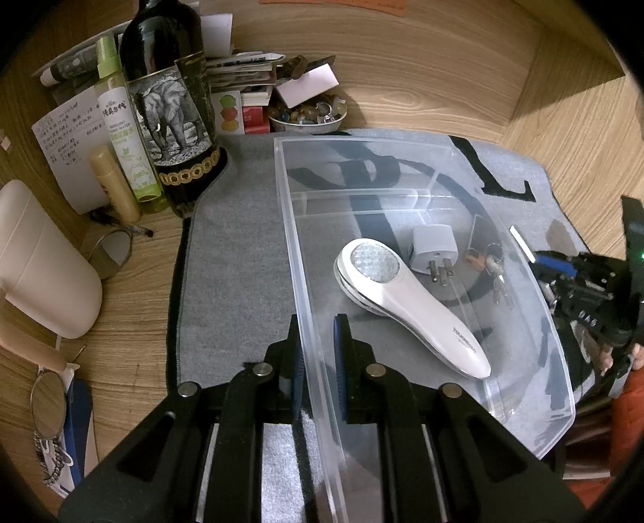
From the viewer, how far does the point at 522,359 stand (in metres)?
0.162

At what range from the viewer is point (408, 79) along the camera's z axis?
310 millimetres

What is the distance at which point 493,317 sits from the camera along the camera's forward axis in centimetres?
18.6

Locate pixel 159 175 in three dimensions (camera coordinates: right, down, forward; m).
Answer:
(-0.150, -0.078, 0.182)

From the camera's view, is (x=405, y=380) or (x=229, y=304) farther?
(x=229, y=304)

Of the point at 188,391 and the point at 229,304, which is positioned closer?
the point at 188,391

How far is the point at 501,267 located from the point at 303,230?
171 millimetres

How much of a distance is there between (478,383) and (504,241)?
0.375 feet

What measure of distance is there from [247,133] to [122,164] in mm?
147

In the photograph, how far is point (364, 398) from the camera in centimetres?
7.0

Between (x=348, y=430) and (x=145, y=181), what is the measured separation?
11.46 inches

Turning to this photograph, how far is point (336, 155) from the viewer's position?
188mm

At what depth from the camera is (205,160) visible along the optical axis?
19.2cm

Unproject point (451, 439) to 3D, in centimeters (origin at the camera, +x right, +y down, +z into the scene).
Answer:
(3.5, 4.9, 4.8)

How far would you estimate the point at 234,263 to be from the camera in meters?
0.196

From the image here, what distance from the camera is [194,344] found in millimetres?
157

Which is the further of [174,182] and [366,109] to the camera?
[366,109]

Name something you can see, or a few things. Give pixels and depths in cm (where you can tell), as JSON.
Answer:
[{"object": "white plug adapter", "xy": [435, 250], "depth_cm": 17.8}, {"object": "elephant label", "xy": [169, 117], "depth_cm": 13.8}, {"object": "small tube", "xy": [115, 185]}, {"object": "clear plastic bin", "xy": [298, 258]}, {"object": "green spray bottle", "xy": [129, 133], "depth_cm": 15.3}]
